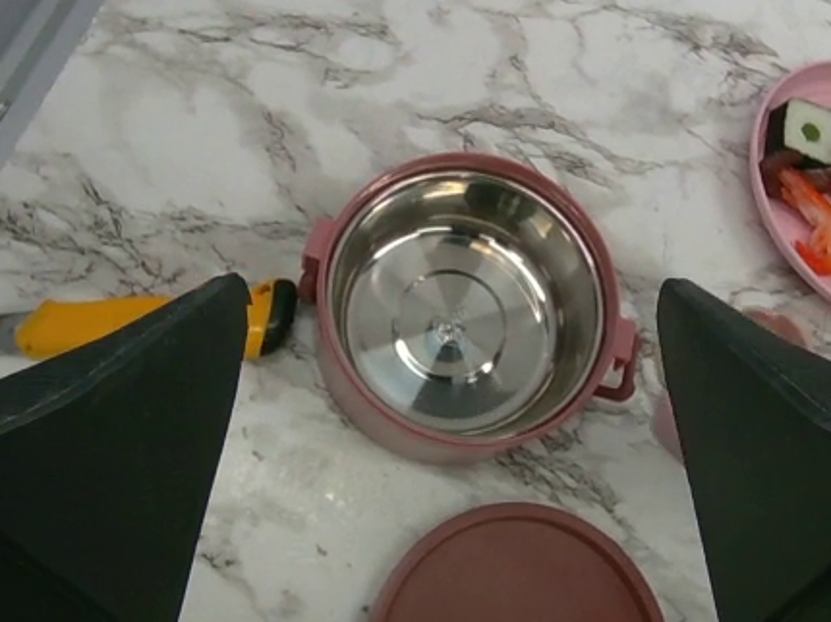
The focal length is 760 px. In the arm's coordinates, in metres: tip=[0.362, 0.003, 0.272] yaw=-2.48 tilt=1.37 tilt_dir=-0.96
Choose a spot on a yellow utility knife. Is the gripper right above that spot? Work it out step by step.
Yellow utility knife: pixel (47, 331)
Where the gripper would land: (350, 477)
Gap right in the image: about -0.147 m
Gap up in the image: about 0.057 m
Image right, in the arm's axes = (cos(yaw), sin(yaw)) = (cos(-2.48), sin(-2.48)) = (-0.789, -0.614)
Image up, in the arm's axes = (-sin(yaw), cos(yaw)) = (0.614, -0.789)
Move = gap right * image right + gap up * image up = -0.147 * (-0.789, -0.614) + 0.057 * (0.614, -0.789) = (0.151, 0.045) m
Goal = tip + move = (0.362, 0.003) + (0.151, 0.045) = (0.513, 0.048) m
Distance to move = sqrt(0.151^2 + 0.045^2) = 0.158 m
Lined up (within 0.02 m)? 0.158 >= 0.02, so no
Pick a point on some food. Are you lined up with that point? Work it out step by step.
Food: pixel (802, 128)
Where the gripper would land: (350, 477)
Gap right in the image: about 0.273 m
Gap up in the image: about 0.220 m
Image right, in the arm's axes = (cos(yaw), sin(yaw)) = (cos(-2.48), sin(-2.48)) = (-0.789, -0.614)
Image up, in the arm's axes = (-sin(yaw), cos(yaw)) = (0.614, -0.789)
Move = gap right * image right + gap up * image up = 0.273 * (-0.789, -0.614) + 0.220 * (0.614, -0.789) = (-0.080, -0.341) m
Goal = tip + move = (0.362, 0.003) + (-0.080, -0.341) = (0.282, -0.338) m
Distance to move = sqrt((-0.080)^2 + (-0.341)^2) = 0.350 m
Lined up (within 0.02 m)? 0.350 >= 0.02, so no
